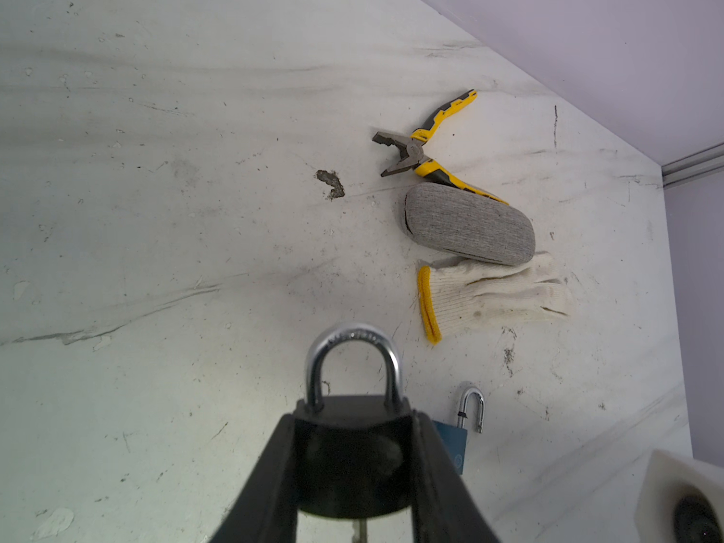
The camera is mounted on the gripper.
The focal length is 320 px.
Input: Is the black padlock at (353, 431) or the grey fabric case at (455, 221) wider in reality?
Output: The grey fabric case
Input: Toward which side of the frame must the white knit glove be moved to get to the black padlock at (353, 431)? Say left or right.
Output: Left
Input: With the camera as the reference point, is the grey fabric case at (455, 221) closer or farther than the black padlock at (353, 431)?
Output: Farther
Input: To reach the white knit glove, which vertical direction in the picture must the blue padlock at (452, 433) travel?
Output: Up
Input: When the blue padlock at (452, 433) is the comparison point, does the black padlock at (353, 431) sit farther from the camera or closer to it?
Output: Closer
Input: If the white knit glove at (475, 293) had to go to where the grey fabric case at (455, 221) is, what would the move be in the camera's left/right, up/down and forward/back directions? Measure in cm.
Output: 2.6 centimeters left, 6.7 centimeters up, 2.0 centimeters back
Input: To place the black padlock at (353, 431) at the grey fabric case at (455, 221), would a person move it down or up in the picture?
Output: Up
